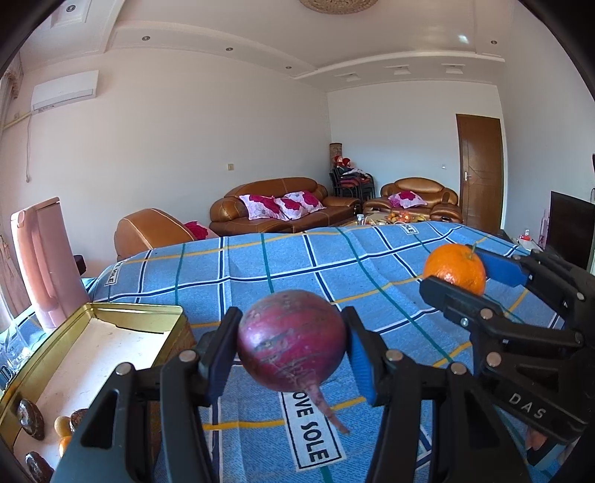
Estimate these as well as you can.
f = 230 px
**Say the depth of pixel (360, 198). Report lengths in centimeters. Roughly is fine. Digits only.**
373

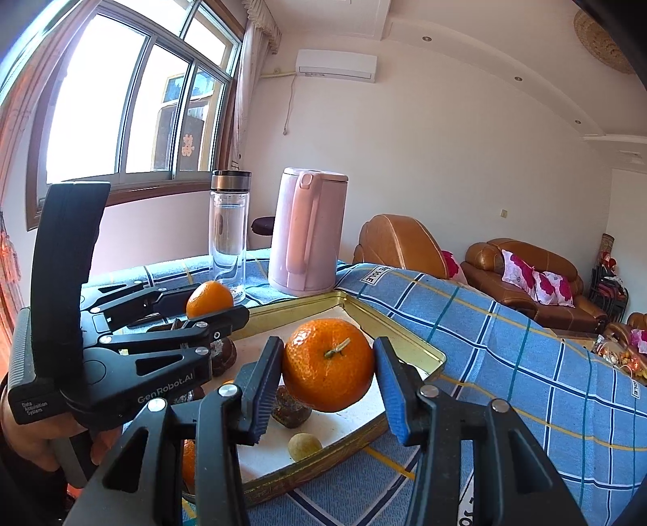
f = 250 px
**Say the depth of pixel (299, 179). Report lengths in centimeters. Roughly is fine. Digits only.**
34

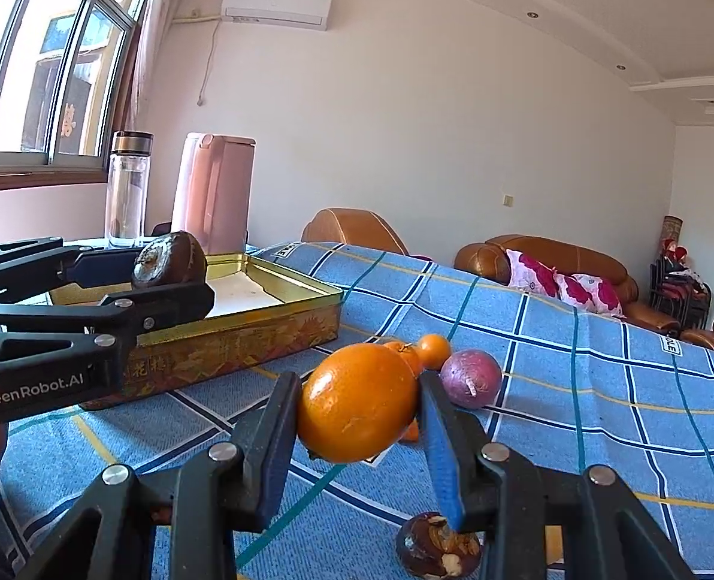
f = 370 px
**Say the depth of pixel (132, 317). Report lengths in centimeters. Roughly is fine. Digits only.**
12

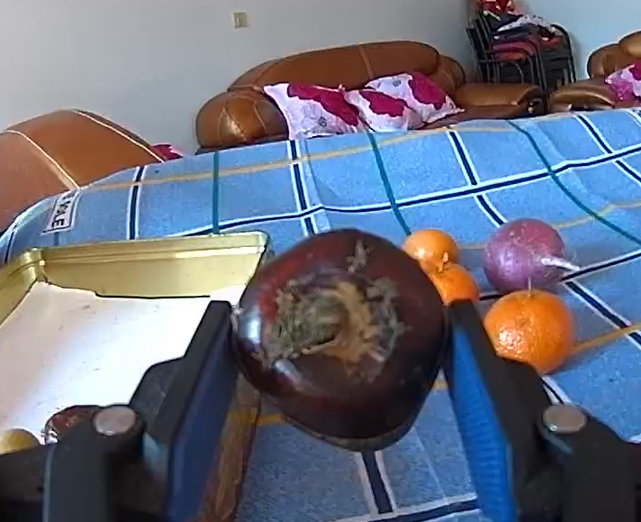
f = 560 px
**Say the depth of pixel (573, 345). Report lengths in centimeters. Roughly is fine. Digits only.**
27

